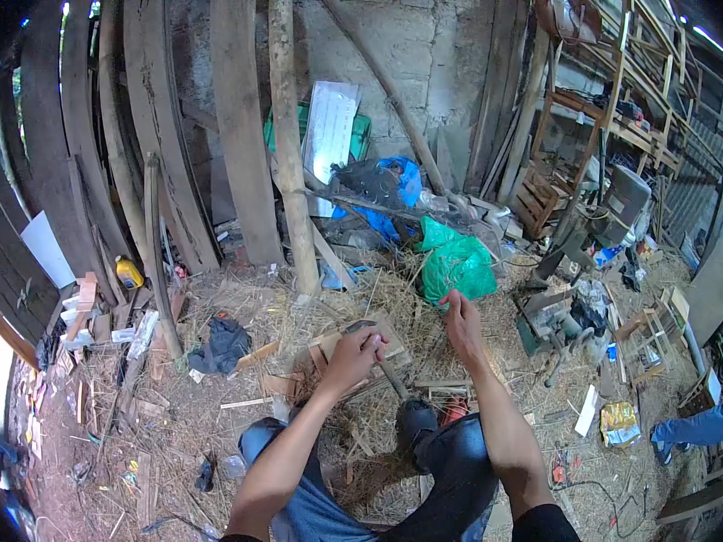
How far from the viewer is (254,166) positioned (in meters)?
0.958

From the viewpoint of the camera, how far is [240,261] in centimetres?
125.1

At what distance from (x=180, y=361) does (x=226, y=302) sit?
12.76 inches

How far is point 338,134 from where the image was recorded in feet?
3.912

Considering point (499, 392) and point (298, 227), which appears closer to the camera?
point (499, 392)

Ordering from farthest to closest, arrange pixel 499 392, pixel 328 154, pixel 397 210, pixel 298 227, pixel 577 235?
pixel 328 154 > pixel 397 210 > pixel 298 227 > pixel 577 235 > pixel 499 392

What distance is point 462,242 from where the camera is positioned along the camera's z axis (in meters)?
1.043

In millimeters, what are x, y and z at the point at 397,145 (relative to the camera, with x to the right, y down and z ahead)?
(197, -703, 1442)

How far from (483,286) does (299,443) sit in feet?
3.015

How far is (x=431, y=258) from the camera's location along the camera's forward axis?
1.022 meters

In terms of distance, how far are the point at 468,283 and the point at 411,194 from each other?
1.697ft

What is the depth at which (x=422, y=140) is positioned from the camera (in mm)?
1330

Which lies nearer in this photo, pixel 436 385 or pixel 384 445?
pixel 384 445

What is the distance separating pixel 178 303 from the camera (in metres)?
1.048

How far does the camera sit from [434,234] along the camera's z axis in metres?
1.041

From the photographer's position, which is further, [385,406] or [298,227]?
[298,227]

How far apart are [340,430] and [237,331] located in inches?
20.49

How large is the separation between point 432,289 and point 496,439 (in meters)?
0.706

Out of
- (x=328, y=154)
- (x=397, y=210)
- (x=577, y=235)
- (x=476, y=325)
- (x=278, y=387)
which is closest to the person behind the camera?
(x=476, y=325)

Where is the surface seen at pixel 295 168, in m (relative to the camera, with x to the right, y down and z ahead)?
(-0.215, -0.337, 0.851)

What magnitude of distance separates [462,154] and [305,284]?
47.36 inches

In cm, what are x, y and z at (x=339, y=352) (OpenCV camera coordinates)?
(-3.2, 11.8, 39.2)

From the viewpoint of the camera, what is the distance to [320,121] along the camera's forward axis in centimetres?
116.6
